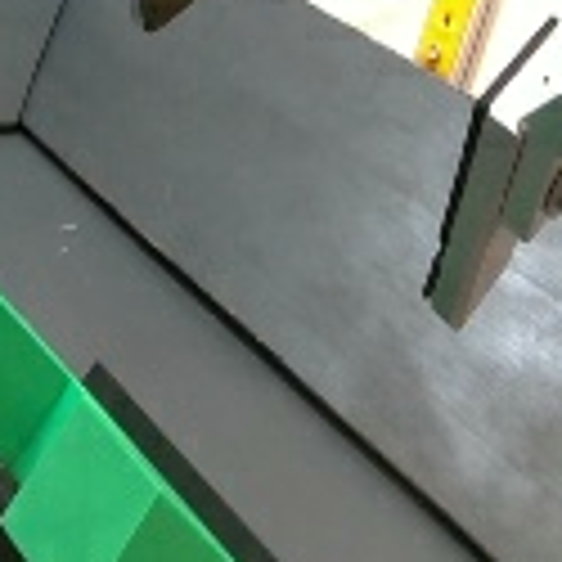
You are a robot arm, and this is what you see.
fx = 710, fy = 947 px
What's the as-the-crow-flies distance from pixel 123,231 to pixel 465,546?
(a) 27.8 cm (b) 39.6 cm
(a) 27.8 cm
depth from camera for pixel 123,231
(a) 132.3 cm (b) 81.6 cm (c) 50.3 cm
(c) 50.3 cm
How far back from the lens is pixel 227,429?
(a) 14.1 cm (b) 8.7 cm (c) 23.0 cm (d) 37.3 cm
(d) 37.3 cm
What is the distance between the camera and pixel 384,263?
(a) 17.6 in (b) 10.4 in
(a) 17.6 in
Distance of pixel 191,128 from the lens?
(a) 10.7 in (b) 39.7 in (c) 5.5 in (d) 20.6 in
(d) 20.6 in
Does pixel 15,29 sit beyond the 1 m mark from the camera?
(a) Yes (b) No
(b) No
